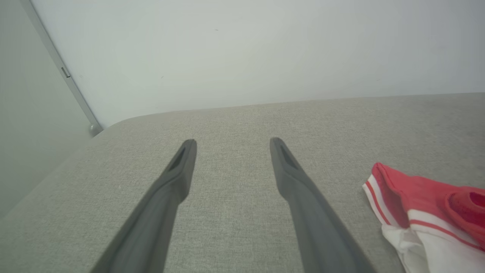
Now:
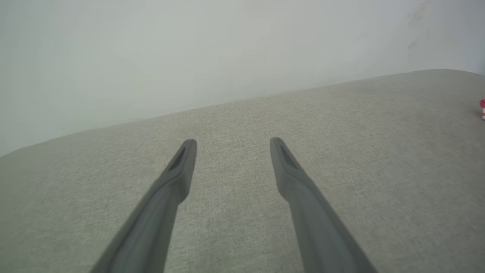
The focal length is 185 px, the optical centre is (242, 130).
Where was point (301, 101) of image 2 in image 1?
[369, 106]
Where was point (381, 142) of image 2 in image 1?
[443, 149]
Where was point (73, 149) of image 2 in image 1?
[182, 121]
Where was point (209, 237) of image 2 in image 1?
hidden
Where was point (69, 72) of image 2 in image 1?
[172, 64]
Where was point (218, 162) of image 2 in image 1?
[299, 144]
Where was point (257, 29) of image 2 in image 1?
[331, 38]
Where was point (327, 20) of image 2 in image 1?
[402, 33]
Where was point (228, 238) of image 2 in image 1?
hidden
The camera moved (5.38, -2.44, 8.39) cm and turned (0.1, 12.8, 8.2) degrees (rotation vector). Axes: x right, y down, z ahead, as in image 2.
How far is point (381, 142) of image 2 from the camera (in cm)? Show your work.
Same point in image 1: (443, 149)
Lens distortion: too large to triangulate
Depth by eye ≈ 21.8 cm
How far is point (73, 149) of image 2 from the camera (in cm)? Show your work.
Same point in image 1: (182, 121)
Lens distortion: too large to triangulate
Depth by eye ≈ 29.5 cm
